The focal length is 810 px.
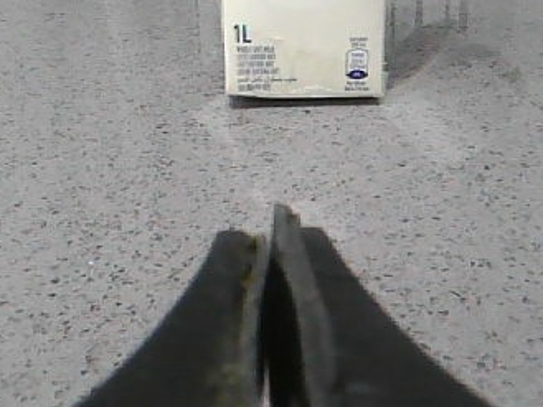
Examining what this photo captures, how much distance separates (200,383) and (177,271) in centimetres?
19.1

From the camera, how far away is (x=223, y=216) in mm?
293

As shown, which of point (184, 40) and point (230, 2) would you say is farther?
point (184, 40)

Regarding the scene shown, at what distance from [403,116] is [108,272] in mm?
157

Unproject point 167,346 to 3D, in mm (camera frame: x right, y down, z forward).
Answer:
(-11, 14, 85)

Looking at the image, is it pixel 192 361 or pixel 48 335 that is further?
pixel 48 335

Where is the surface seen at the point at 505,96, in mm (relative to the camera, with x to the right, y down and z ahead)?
(109, -50, 374)

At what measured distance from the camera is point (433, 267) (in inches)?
10.30

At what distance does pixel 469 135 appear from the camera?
34.1 centimetres

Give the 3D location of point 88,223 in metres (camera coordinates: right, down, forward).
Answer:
(-0.066, 0.007, 0.293)

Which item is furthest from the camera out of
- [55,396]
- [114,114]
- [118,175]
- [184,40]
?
[184,40]

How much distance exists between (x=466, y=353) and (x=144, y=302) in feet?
0.313

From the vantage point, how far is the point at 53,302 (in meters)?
0.255

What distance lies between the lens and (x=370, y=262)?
0.872 ft

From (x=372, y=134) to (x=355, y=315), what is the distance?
0.851 feet

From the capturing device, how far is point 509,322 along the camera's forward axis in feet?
0.784

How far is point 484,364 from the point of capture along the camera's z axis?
0.737 feet

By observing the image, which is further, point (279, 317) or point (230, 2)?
point (230, 2)

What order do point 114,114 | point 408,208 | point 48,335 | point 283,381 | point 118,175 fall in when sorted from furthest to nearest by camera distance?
point 114,114 → point 118,175 → point 408,208 → point 48,335 → point 283,381

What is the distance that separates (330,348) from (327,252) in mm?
27

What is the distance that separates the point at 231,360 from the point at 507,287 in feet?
0.611

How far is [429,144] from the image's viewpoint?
33.5 centimetres

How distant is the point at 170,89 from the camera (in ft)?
1.299
